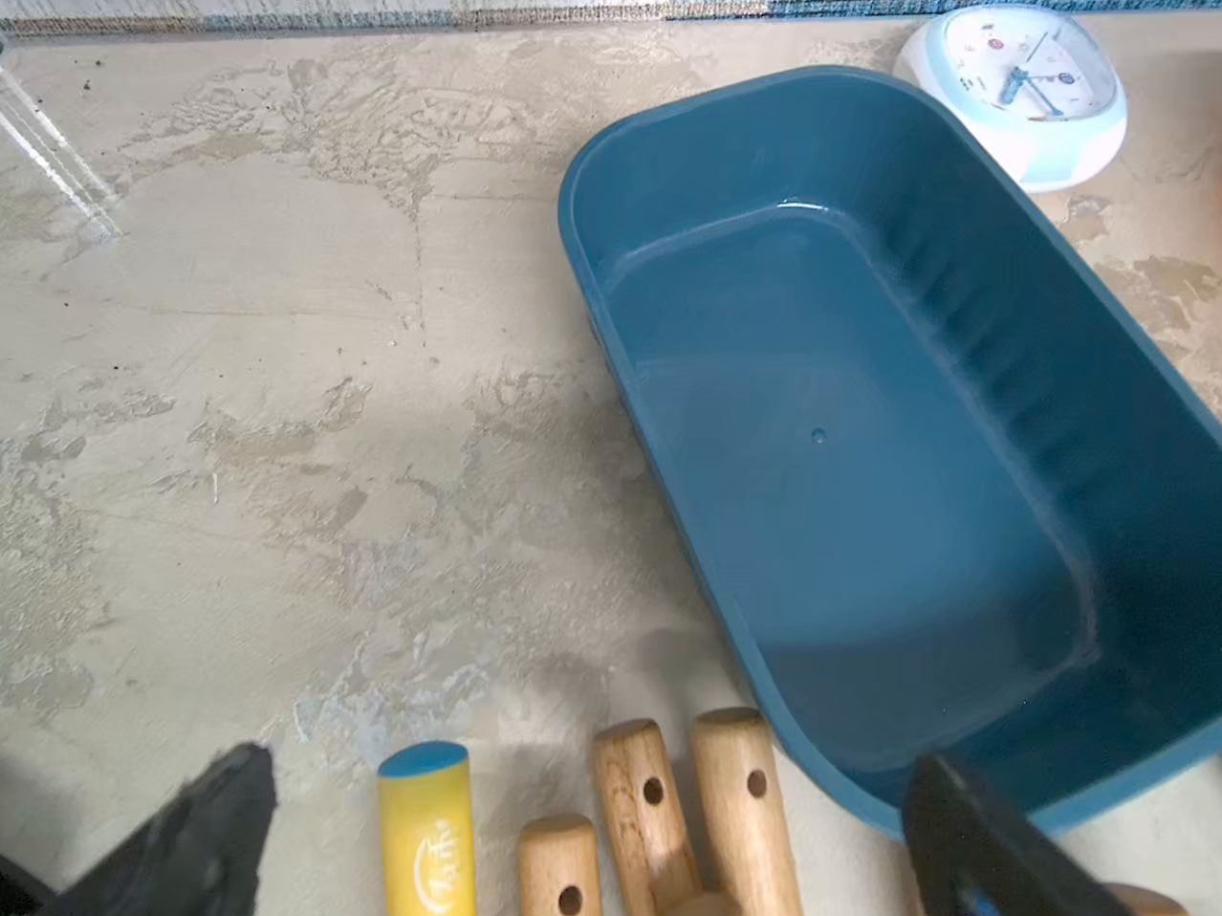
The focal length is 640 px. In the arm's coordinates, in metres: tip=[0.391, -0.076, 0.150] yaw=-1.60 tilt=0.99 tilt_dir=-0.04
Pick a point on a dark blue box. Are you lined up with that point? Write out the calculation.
Dark blue box: pixel (850, 451)
Where the gripper would land if lowered straight down: (601, 793)
Offset right in the picture: about 0.101 m
Offset up in the picture: about 0.113 m
Picture right, in the arm's axes = (cos(yaw), sin(yaw)) = (cos(-1.60), sin(-1.60)) = (-0.029, -1.000)
Picture up, in the arm's axes = (-sin(yaw), cos(yaw)) = (1.000, -0.029)
Move = offset right * picture right + offset up * picture up = 0.101 * (-0.029, -1.000) + 0.113 * (1.000, -0.029) = (0.110, -0.104) m
New position = tip + move = (0.391, -0.076) + (0.110, -0.104) = (0.501, -0.180) m
Distance to move = sqrt(0.110^2 + (-0.104)^2) = 0.151 m
Lined up (within 0.02 m)? 0.151 >= 0.02, so no
